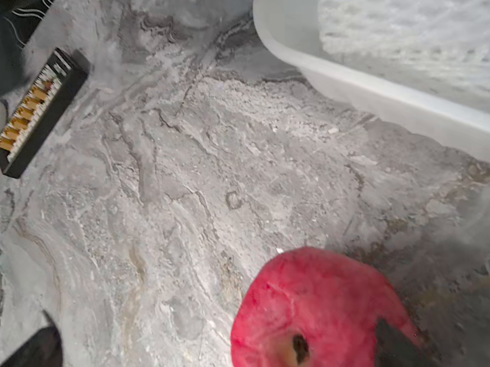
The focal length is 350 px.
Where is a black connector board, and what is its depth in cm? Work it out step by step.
Pixel: (57, 83)
Endpoints: (21, 99), (56, 122)
Apparent span = √((56 - 21)² + (122 - 99)²) = 42 px
True span ≈ 5.0 cm
Depth = focal length · true span / apparent span = 350 · 5.0 / 42 = 41.7 cm
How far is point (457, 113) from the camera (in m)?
0.118
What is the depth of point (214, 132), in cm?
26.7
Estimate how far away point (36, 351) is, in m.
0.085
